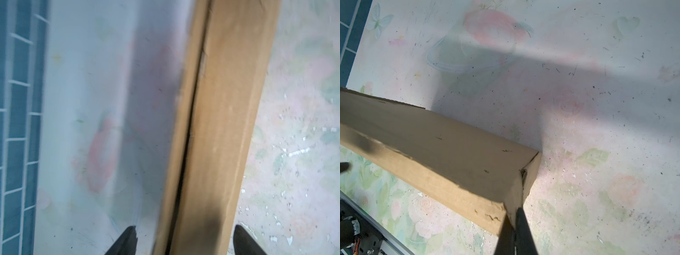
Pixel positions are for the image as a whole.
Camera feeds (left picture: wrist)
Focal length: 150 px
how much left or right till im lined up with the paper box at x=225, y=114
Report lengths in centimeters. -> 3.2 centimeters to the right
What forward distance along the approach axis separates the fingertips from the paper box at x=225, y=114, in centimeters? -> 4.4 centimeters
